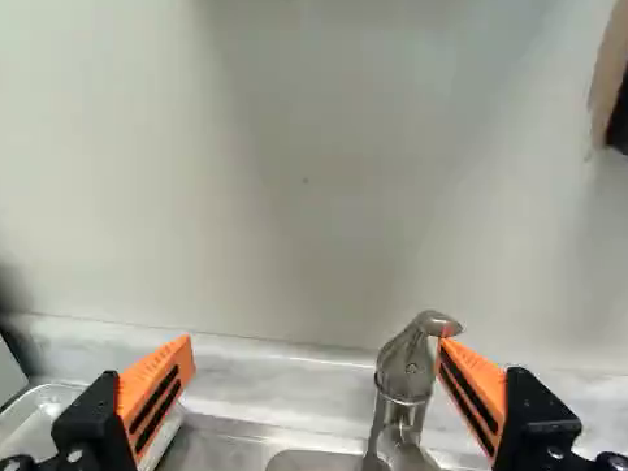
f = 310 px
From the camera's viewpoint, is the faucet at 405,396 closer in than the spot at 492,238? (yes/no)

yes

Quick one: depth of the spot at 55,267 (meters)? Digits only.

0.401

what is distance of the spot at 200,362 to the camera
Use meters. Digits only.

0.391

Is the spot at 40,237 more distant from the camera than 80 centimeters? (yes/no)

no

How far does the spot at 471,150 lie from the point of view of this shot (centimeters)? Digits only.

28.2

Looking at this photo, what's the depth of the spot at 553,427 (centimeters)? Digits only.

9.6

